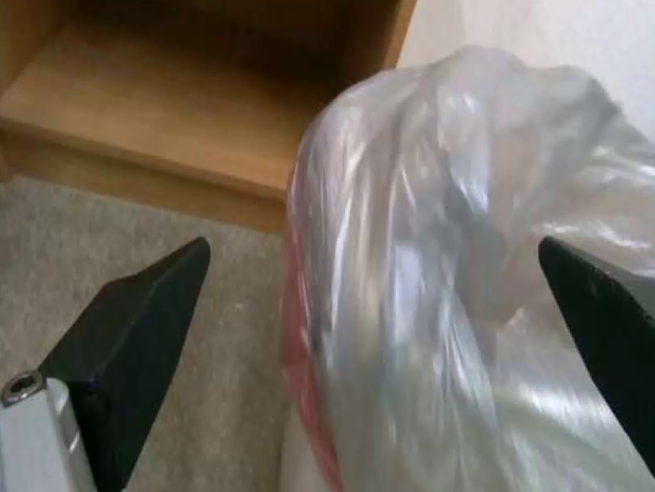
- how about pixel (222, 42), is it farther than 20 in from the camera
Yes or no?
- yes
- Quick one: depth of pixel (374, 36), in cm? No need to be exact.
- around 43 cm
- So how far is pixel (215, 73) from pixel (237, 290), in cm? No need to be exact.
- around 24 cm
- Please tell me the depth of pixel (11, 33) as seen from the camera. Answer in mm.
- around 423 mm
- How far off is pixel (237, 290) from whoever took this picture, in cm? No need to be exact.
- around 47 cm
